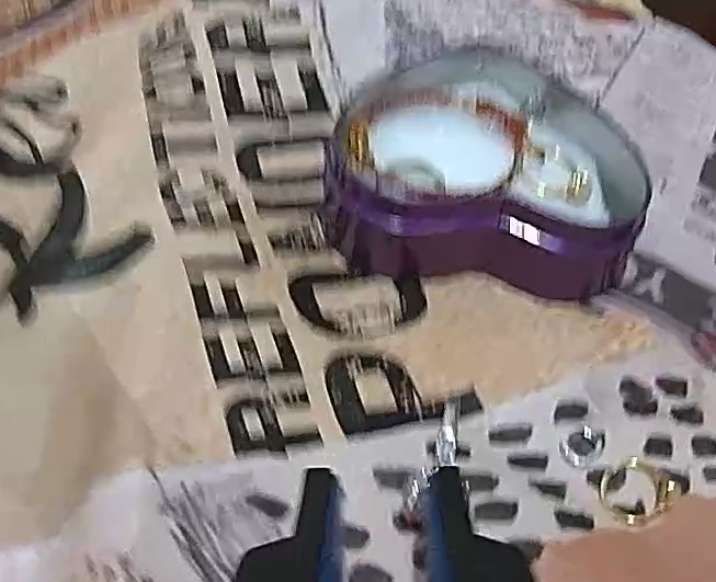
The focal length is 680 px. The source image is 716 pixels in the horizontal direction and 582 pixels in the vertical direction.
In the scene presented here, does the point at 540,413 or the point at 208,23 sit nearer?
the point at 540,413

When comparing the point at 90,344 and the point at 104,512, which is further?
the point at 90,344

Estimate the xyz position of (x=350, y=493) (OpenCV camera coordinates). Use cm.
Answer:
(-0.2, 4.7, 15.1)

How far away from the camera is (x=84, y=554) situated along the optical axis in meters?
0.127

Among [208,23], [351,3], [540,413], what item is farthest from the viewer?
[351,3]

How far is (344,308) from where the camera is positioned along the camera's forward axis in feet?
0.633

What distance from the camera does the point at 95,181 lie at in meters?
0.205

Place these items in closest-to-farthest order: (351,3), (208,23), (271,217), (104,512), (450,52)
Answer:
(104,512), (271,217), (450,52), (208,23), (351,3)

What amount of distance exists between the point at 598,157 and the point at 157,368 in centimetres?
15.3

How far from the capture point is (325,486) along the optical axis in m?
0.113

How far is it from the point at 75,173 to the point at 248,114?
6.6 cm

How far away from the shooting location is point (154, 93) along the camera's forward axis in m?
0.227

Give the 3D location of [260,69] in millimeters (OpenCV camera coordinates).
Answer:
(-38, -85, 247)

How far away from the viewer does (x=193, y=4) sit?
0.897 feet

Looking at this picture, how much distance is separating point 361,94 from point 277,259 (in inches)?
2.46

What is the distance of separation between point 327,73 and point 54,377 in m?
0.159

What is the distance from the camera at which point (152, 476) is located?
139 millimetres

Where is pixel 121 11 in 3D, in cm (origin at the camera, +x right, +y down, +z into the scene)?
(-15.3, -18.0, 38.9)

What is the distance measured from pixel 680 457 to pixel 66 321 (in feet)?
0.564

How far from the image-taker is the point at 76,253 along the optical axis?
0.186 metres

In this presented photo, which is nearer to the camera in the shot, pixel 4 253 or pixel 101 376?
pixel 101 376

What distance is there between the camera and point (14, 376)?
16.5cm

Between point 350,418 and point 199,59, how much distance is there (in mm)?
151
